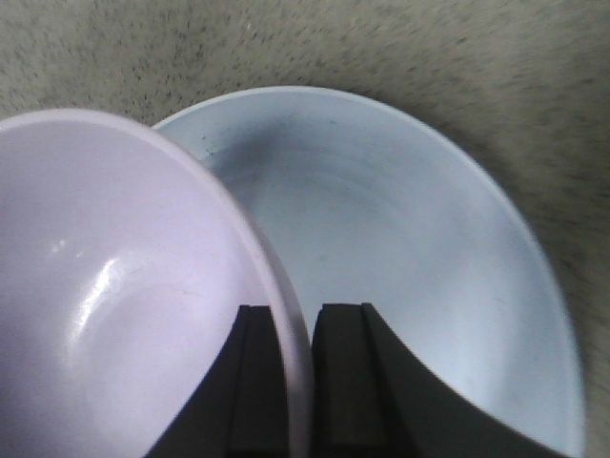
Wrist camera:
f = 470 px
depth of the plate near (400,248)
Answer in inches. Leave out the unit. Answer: 8
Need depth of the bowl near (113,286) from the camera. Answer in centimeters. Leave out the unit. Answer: 16
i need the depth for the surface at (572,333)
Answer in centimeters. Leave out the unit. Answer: 18
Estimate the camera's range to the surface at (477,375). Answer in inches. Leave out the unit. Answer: 7
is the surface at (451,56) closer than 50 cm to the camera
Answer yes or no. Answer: yes
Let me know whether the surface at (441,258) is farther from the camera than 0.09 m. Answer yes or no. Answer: yes
